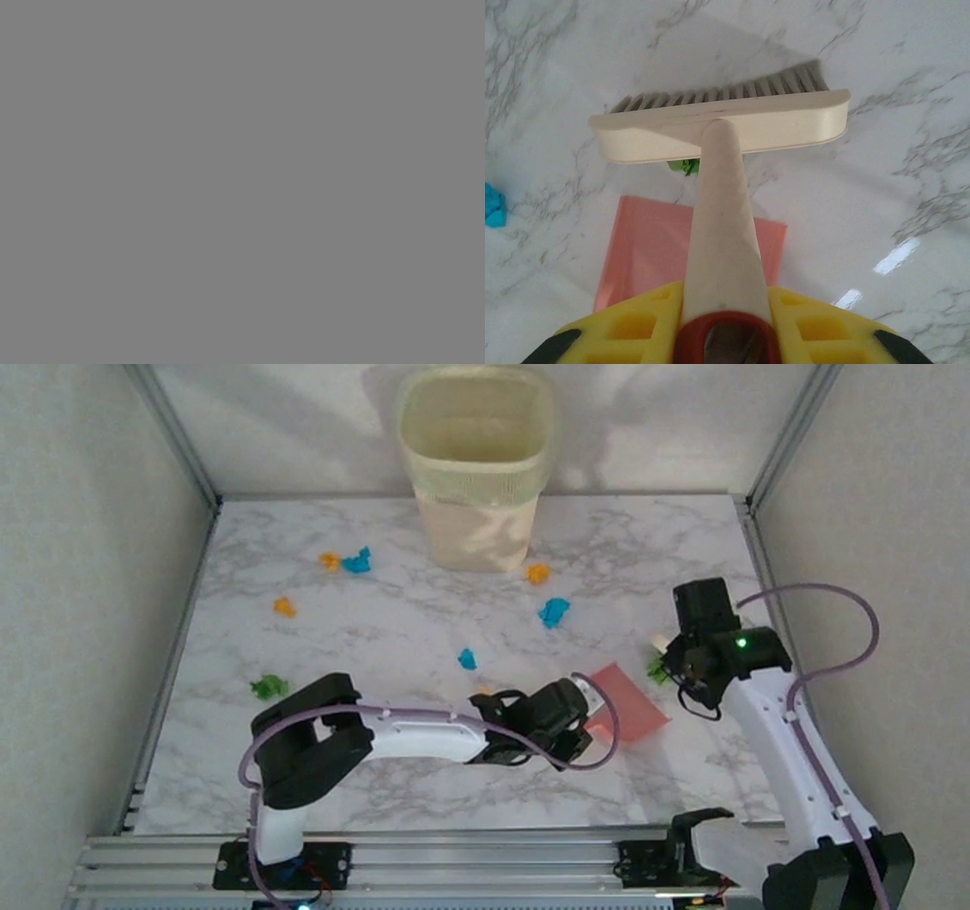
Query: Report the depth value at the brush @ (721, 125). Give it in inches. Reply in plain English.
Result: By my estimate, the brush @ (721, 125) is 6.1 inches from the camera.
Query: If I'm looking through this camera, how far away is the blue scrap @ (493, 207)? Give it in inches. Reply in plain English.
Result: The range from the camera to the blue scrap @ (493, 207) is 11.0 inches.
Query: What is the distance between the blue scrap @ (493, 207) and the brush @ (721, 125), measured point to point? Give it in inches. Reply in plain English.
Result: The vector from the blue scrap @ (493, 207) to the brush @ (721, 125) has a length of 10.1 inches.
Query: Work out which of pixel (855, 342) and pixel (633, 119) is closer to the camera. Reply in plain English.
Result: Of the two, pixel (855, 342) and pixel (633, 119), the one nearest the camera is pixel (855, 342).
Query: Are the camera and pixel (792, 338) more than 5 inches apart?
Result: No
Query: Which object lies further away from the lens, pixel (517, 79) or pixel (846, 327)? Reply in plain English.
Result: Of pixel (517, 79) and pixel (846, 327), the more distant from the viewpoint is pixel (517, 79).
